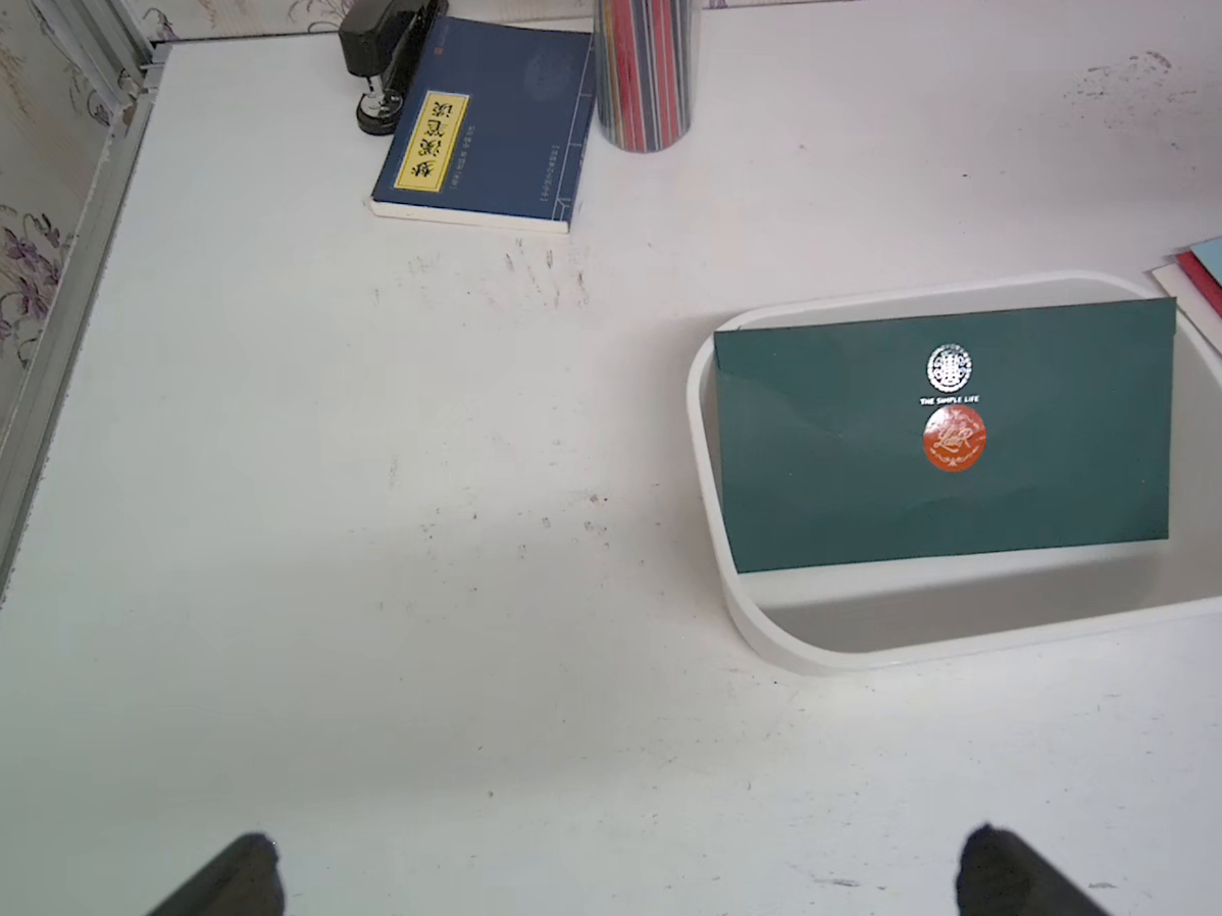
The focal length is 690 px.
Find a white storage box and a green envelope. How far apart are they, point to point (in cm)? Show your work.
White storage box: at (826, 620), depth: about 32.5 cm
Green envelope: at (976, 433), depth: about 30.5 cm
Gap in the image plane: about 10.2 cm
Depth gap = 32.5 - 30.5 = 2.0 cm
Straight-line distance = sqrt(gap in the image plane^2 + depth gap^2) = sqrt(10.2^2 + 2.0^2) = 10.4 cm
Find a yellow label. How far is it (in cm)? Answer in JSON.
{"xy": [433, 144], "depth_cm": 46.0}
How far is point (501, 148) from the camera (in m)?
0.459
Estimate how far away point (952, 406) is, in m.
0.303
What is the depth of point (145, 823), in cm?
29.2
